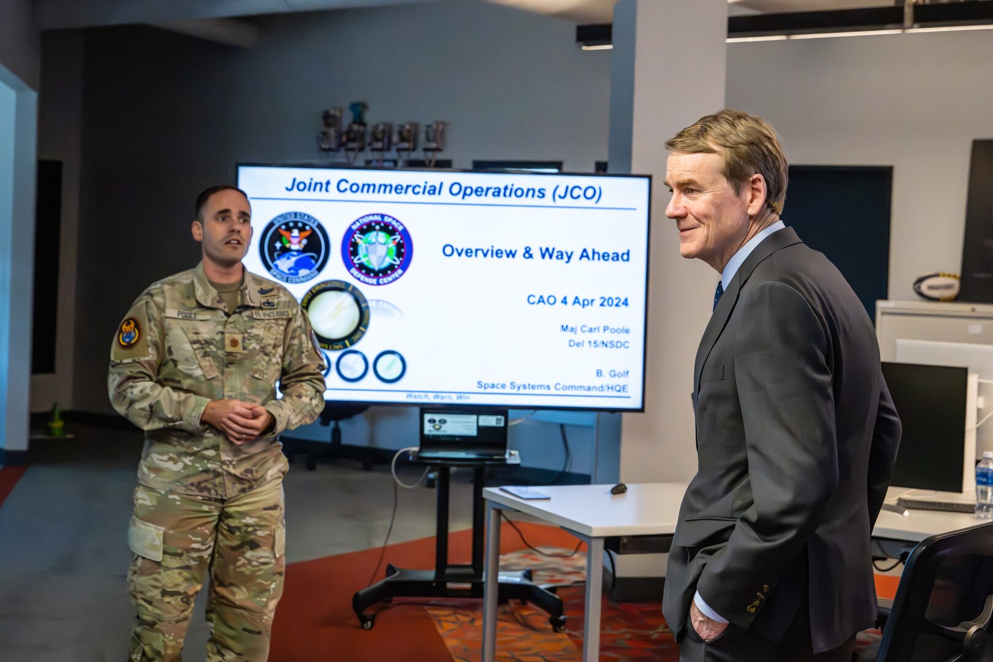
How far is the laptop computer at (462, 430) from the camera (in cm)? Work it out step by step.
Endpoints: (420, 432), (507, 434)
Physical size ~ 35.2 cm
Apparent size = sqrt((507 - 420)**2 + (434 - 432)**2) = 87 px
Focal length ~ 900 px
Depth = focal length * physical size / apparent size = 900 * 35.2 / 87 = 364.1 cm
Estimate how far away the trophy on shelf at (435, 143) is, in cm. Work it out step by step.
Endpoints: (436, 120), (431, 166)
Physical size ~ 34.9 cm
Apparent size = sqrt((436 - 431)**2 + (166 - 120)**2) = 46 px
Depth = focal length * physical size / apparent size = 900 * 34.9 / 46 = 682.8 cm
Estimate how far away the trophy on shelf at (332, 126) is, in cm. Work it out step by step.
Endpoints: (330, 108), (329, 151)
Physical size ~ 34.4 cm
Apparent size = sqrt((330 - 329)**2 + (151 - 108)**2) = 43 px
Depth = focal length * physical size / apparent size = 900 * 34.4 / 43 = 720.0 cm
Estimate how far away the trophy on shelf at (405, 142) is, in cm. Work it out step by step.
Endpoints: (407, 122), (407, 157)
Physical size ~ 26.6 cm
Apparent size = 157 - 122 = 35 px
Depth = focal length * physical size / apparent size = 900 * 26.6 / 35 = 684.0 cm
